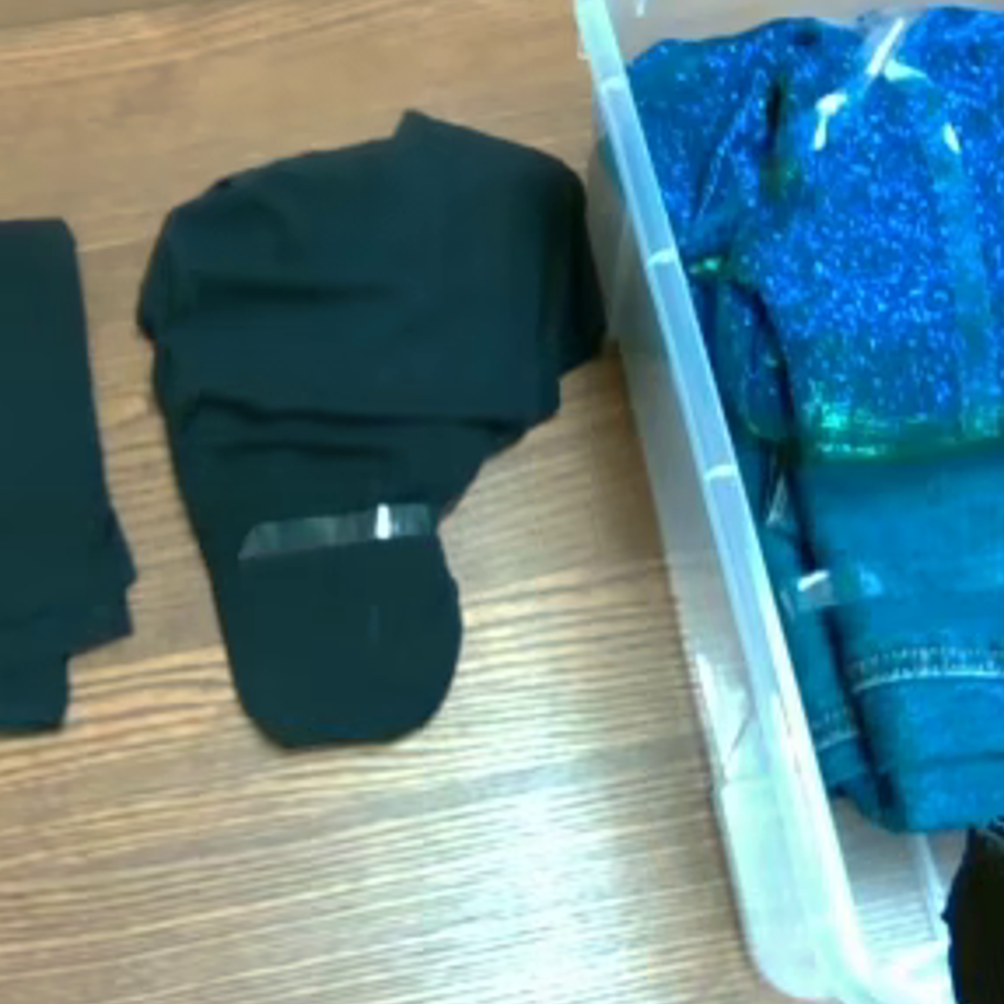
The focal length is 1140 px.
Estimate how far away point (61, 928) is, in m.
0.395
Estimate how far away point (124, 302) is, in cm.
52.6
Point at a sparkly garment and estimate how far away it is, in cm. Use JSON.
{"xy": [949, 169], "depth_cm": 38.5}
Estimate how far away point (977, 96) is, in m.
0.394
